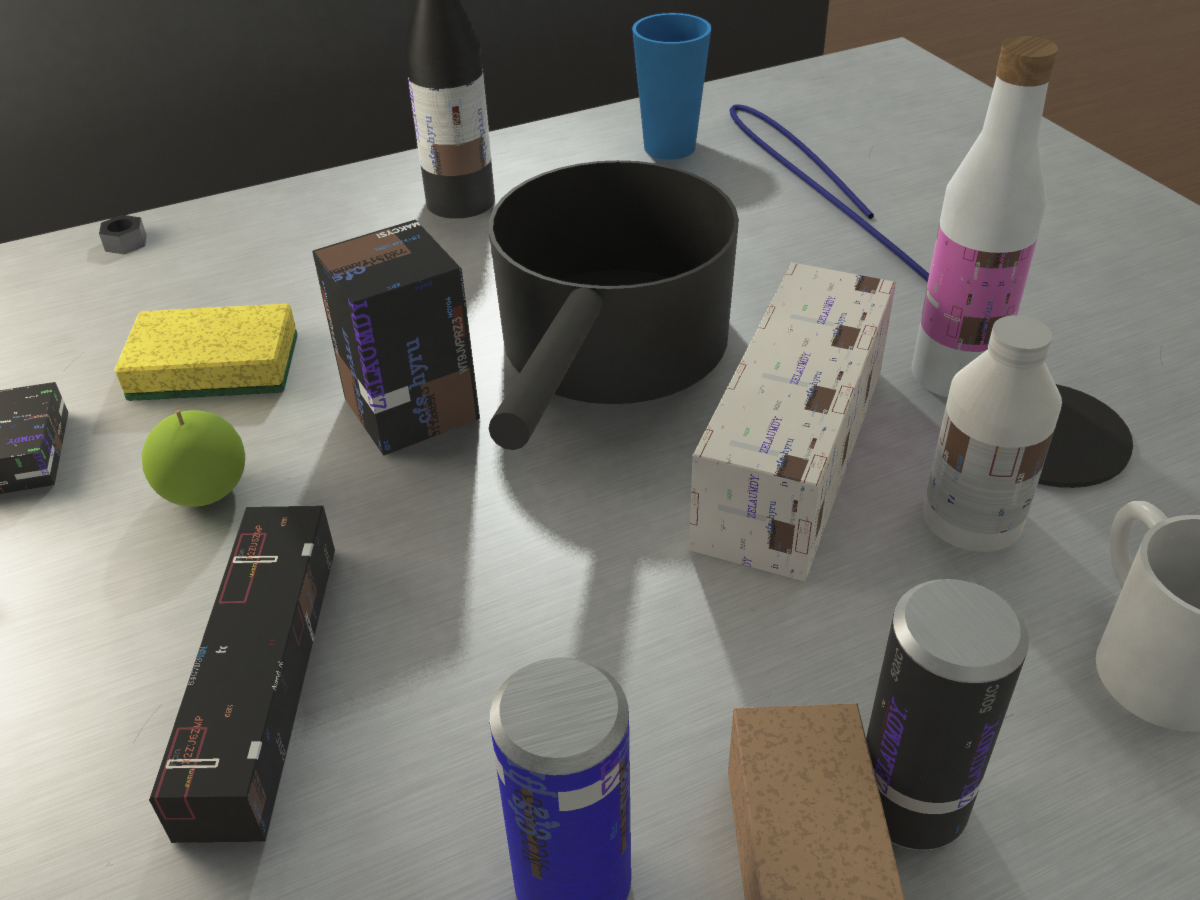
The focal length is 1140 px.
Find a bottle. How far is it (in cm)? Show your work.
Location: (988, 221)
Edges: (946, 396), (1036, 37)
Span in pixels = sqrt((1036 - 946)^2 + (396 - 37)^2) = 370 px
Physical span: about 23.4 cm
Distance = focal length * physical span / span in pixels = 1140 * 23.4 / 370 = 72.1 cm
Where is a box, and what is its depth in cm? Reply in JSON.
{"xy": [790, 421], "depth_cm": 64.3}
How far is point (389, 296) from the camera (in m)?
0.68
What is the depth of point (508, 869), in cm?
52.7
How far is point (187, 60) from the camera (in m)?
1.09
